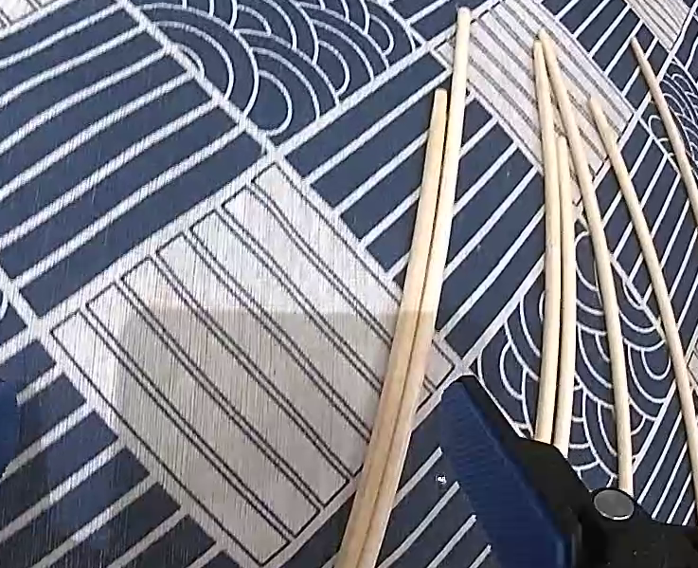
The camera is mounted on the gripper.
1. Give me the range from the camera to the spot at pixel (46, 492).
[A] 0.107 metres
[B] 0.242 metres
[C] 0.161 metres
[A] 0.107 metres
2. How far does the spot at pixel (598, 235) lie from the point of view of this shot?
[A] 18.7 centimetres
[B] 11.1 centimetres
[A] 18.7 centimetres
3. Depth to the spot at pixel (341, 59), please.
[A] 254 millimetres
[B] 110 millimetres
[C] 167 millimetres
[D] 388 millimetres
[C] 167 millimetres
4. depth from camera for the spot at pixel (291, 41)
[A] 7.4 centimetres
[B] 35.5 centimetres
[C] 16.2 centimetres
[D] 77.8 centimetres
[C] 16.2 centimetres
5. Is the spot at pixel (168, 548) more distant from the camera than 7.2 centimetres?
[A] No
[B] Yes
[B] Yes
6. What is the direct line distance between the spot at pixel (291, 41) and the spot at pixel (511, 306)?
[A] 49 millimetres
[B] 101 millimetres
[B] 101 millimetres
